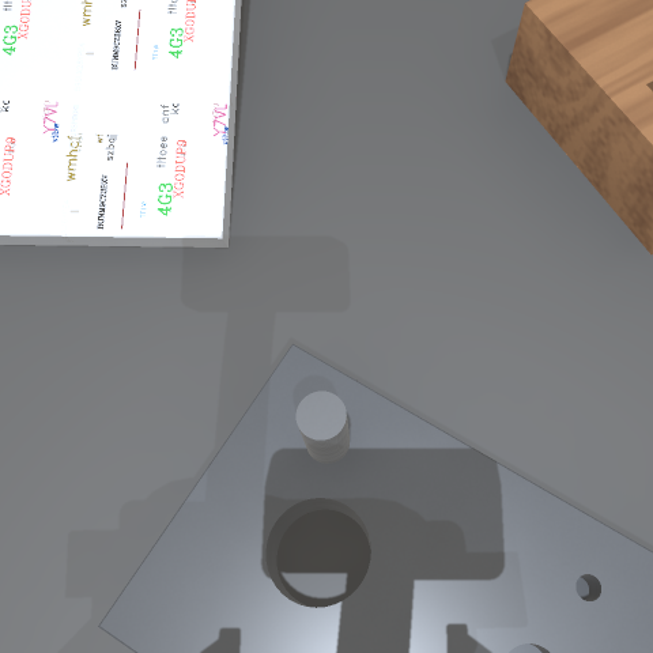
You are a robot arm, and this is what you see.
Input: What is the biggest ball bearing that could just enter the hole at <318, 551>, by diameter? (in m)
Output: 0.03
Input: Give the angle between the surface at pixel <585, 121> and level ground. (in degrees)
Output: 90
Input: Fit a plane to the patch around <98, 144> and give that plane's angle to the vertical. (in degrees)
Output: 79
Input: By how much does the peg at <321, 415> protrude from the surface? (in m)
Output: 0.03
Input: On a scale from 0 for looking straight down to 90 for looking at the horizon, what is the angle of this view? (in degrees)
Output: 22
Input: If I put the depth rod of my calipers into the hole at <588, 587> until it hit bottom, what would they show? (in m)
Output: 0.01
